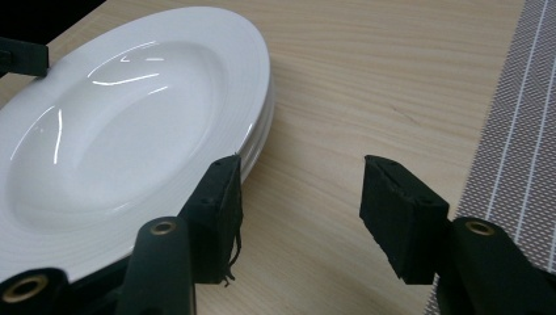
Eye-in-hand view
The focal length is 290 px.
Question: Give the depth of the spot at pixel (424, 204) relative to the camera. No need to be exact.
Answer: The distance from the camera to the spot at pixel (424, 204) is 70 mm.

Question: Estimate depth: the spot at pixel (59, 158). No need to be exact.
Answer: Along the camera's viewing axis, the spot at pixel (59, 158) is 205 mm out.

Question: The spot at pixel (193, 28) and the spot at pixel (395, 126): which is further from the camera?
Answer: Between the spot at pixel (193, 28) and the spot at pixel (395, 126), the object deeper in the scene is the spot at pixel (193, 28).

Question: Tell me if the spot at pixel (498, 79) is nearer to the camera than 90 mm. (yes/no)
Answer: no

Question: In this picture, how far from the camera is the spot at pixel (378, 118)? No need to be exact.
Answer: From where the picture was taken, the spot at pixel (378, 118) is about 188 mm away.

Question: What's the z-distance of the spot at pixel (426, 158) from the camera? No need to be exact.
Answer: The depth at the spot at pixel (426, 158) is 165 mm.

